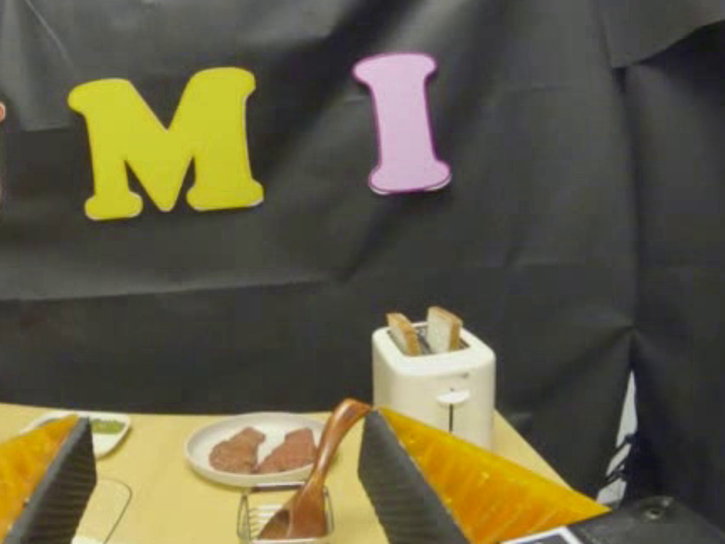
Camera distance of the wooden spoon @ (317, 472)? Report lengths in m.
0.466 m
how far away is the surface at (567, 0) from the camera in this shot
Report lengths in m.
0.978 m
Which is nearer to us in this shot, the surface at (14, 53) or the surface at (589, 485)?
the surface at (14, 53)
